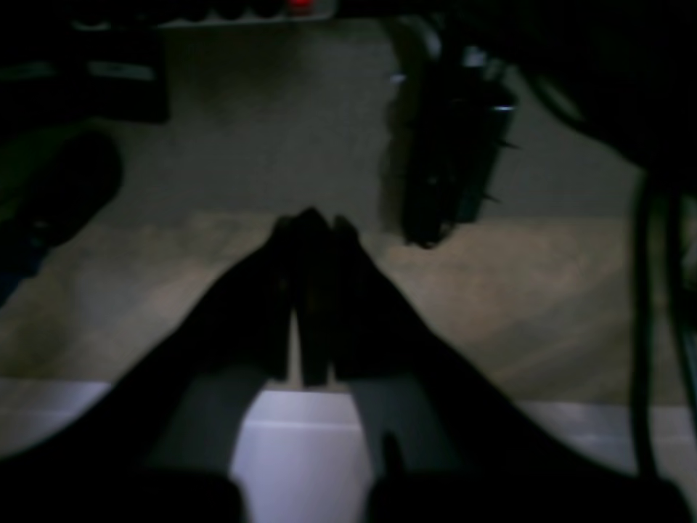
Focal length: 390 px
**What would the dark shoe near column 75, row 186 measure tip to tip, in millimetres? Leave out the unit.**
191

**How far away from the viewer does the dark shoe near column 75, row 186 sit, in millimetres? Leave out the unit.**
623

